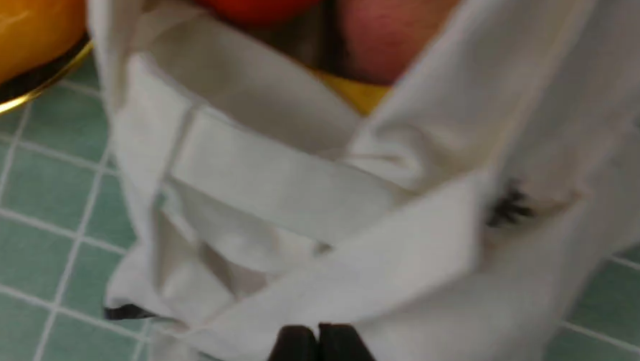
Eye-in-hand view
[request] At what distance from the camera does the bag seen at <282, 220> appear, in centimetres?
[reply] 21.7 centimetres.
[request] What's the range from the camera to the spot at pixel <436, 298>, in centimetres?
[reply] 23.6 centimetres.
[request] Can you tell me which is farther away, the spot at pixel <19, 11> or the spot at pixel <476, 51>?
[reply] The spot at pixel <19, 11>.
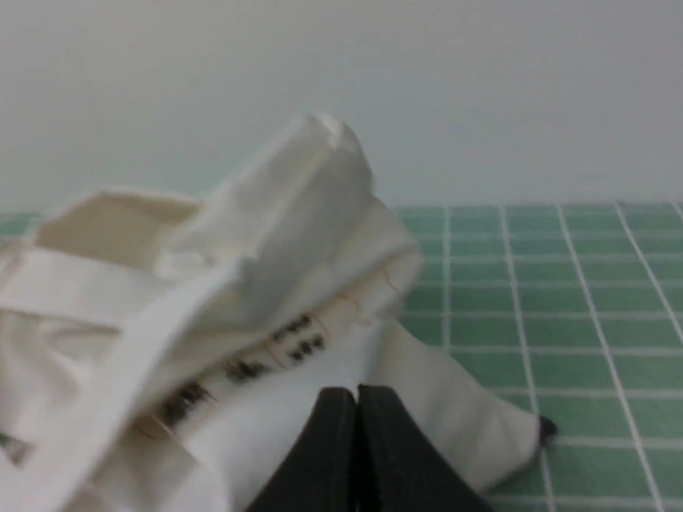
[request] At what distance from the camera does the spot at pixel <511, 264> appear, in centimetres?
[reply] 54.1 centimetres.
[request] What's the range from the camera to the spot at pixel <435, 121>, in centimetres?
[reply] 56.1 centimetres.
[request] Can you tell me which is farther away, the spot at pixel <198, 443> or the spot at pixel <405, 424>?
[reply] The spot at pixel <198, 443>.
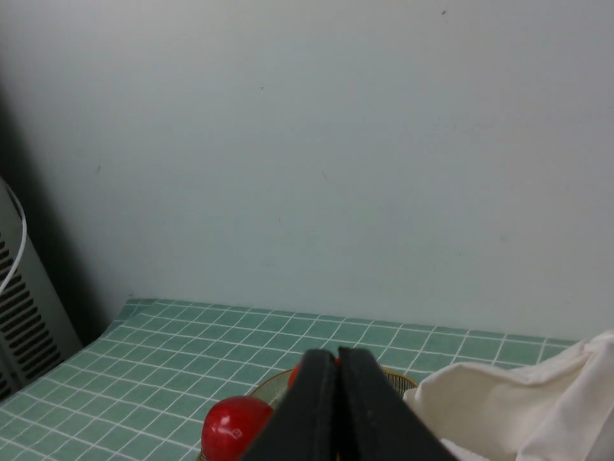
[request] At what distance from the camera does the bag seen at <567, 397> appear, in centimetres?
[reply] 37.9 centimetres.
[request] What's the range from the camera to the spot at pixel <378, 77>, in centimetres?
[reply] 66.5 centimetres.
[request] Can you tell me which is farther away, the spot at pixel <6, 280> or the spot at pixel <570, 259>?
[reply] The spot at pixel <6, 280>.
